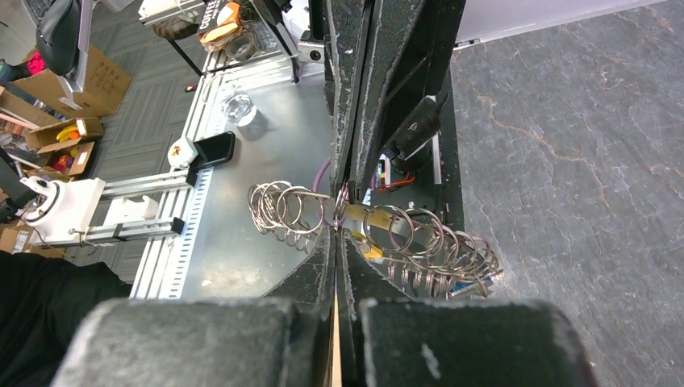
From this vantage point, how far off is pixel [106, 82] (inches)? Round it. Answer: Depth: 99 inches.
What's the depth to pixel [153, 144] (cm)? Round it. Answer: It's about 221 centimeters away.
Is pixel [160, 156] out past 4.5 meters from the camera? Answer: nope
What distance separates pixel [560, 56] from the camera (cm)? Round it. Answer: Roughly 58 centimeters.
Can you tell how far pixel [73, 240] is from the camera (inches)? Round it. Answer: 29 inches or so.
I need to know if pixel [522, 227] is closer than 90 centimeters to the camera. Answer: yep
